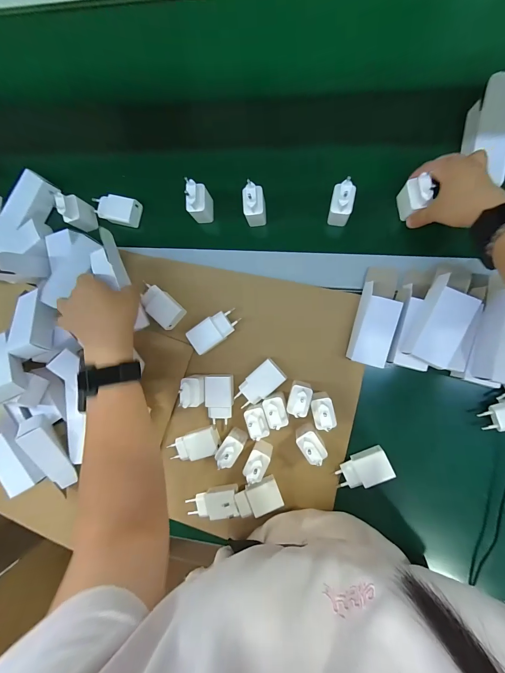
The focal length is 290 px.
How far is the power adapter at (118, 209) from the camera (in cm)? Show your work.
Edges: (93, 201), (142, 213)
True span ≈ 8.1 cm
Apparent span = √((142 - 93)² + (213 - 201)²) = 50 px
Distance from the camera = focal length × true span / apparent span = 290 × 8.1 / 50 = 47.0 cm
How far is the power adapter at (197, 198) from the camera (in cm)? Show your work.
Edges: (197, 183), (201, 224)
True span ≈ 6.0 cm
Apparent span = √((201 - 197)² + (224 - 183)²) = 41 px
Distance from the camera = focal length × true span / apparent span = 290 × 6.0 / 41 = 42.4 cm
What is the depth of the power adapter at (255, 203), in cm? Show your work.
Edges: (249, 179), (252, 227)
True span ≈ 6.7 cm
Apparent span = √((252 - 249)² + (227 - 179)²) = 48 px
Distance from the camera = focal length × true span / apparent span = 290 × 6.7 / 48 = 40.5 cm
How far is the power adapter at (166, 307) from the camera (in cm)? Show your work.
Edges: (145, 285), (182, 318)
True span ≈ 7.5 cm
Apparent span = √((182 - 145)² + (318 - 285)²) = 50 px
Distance from the camera = focal length × true span / apparent span = 290 × 7.5 / 50 = 43.5 cm
